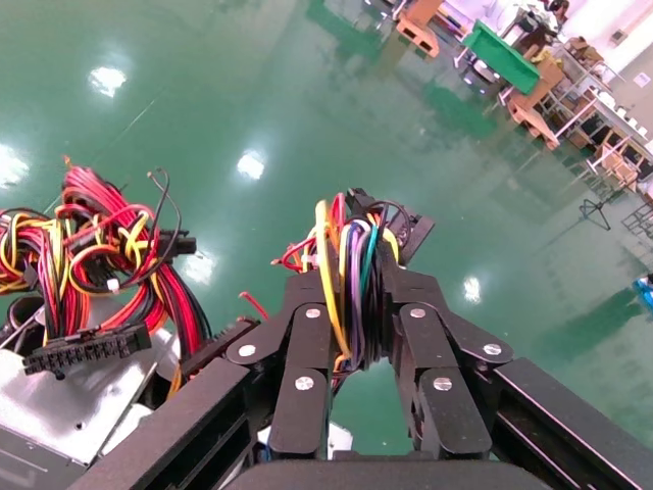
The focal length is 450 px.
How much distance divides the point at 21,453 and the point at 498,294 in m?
2.429

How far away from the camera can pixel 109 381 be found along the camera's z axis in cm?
21.9

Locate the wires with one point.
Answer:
(349, 267)

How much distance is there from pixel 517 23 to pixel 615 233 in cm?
261.6

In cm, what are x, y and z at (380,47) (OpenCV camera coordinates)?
(45.6, -168.9, 381.2)

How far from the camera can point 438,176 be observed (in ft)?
9.421

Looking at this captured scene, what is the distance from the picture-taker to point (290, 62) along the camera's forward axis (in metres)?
2.743

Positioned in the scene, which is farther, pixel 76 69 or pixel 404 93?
pixel 404 93

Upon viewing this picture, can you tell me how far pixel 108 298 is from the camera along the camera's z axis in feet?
0.775

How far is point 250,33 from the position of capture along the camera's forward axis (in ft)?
8.935

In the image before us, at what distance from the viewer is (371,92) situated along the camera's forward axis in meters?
3.112

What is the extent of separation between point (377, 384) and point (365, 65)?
2581 mm

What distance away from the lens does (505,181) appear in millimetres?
3466

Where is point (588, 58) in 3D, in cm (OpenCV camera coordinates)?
(331.6, -236.3, 561.0)

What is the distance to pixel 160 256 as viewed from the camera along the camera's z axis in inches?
9.11

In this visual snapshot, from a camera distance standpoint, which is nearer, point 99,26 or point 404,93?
point 99,26

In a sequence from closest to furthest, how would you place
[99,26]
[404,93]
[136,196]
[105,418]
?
[105,418]
[136,196]
[99,26]
[404,93]

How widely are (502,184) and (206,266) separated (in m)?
2.641
